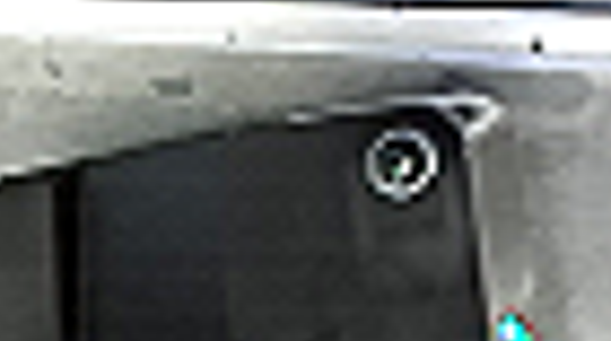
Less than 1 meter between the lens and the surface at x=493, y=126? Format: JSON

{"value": true}

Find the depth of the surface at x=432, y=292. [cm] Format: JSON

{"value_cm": 63.2}

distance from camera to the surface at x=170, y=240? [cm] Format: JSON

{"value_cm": 73.6}

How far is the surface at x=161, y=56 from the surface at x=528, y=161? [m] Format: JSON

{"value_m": 0.474}

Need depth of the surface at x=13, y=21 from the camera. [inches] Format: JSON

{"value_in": 44.0}

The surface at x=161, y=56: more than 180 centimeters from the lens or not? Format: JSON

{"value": false}

